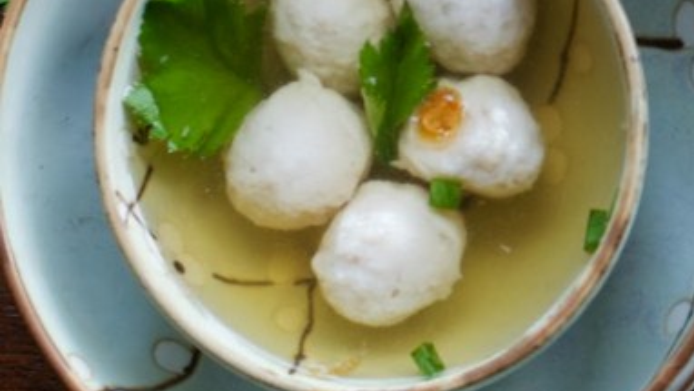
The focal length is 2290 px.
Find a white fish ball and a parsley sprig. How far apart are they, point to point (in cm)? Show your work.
White fish ball: pixel (297, 157), depth ≈ 54.2 cm
Parsley sprig: pixel (197, 64), depth ≈ 54.3 cm
Offset in the image plane ≈ 3.2 cm
Depth offset = 54.3 − 54.2 = 0.1 cm
Total distance = √(offset in the image plane² + depth offset²) = √(3.2² + 0.1²) = 3.2 cm
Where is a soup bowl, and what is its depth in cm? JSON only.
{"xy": [356, 275], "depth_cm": 53.7}
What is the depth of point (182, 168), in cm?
54.9
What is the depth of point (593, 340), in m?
0.548
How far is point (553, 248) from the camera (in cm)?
54.7
